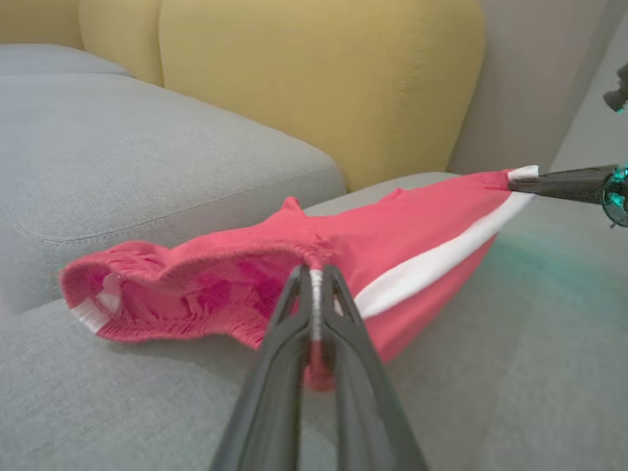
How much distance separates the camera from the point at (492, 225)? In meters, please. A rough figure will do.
0.24 m
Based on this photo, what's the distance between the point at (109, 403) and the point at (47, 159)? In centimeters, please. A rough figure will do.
46 cm
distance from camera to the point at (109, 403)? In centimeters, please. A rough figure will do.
16 cm
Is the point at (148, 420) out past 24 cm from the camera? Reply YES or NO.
NO
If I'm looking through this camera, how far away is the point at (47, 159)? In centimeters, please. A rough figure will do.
46 cm
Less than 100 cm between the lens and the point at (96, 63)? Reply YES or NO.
NO
